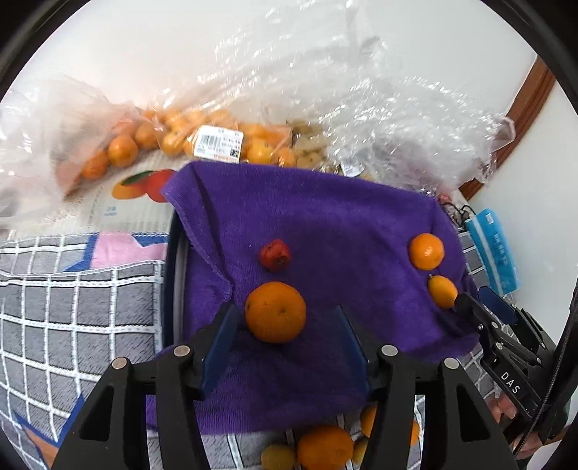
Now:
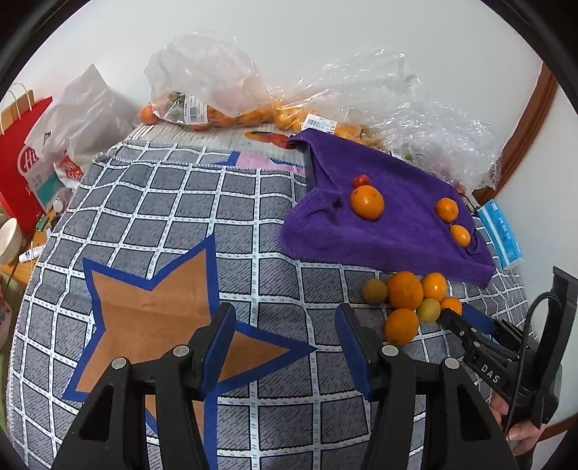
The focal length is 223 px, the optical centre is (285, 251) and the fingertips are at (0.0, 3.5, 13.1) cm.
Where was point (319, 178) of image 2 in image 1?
[198, 264]
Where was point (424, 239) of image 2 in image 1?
[386, 322]
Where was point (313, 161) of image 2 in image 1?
[185, 236]
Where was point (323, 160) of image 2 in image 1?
[206, 228]
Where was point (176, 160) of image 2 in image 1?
[37, 271]
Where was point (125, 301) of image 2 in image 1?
out of view
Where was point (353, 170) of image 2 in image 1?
[269, 217]
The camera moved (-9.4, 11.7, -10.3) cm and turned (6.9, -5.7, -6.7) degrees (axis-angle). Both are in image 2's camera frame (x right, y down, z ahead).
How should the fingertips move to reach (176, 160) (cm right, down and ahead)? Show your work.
Match in image 1: (37, 271)
Lens distortion: too large to triangulate
Depth ≈ 23.3 cm
Right of the camera ≈ -13.4 cm
Down from the camera ≈ -11.1 cm
From the fingertips = (right, down, depth) − fingertips = (-13.4, -11.1, 23.3) − (0.0, 3.5, 13.1) = (-13.4, -14.6, 10.2) cm
Would closing now pinch that exact spot? no
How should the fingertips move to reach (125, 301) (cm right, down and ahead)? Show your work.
Match in image 1: out of view, so can't triangulate
Depth ≈ 13.2 cm
Right of the camera ≈ -12.0 cm
Down from the camera ≈ 3.8 cm
From the fingertips = (right, down, depth) − fingertips = (-12.0, 3.8, 13.2) − (0.0, 3.5, 13.1) = (-12.0, 0.3, 0.1) cm
Would closing now pinch that exact spot? no
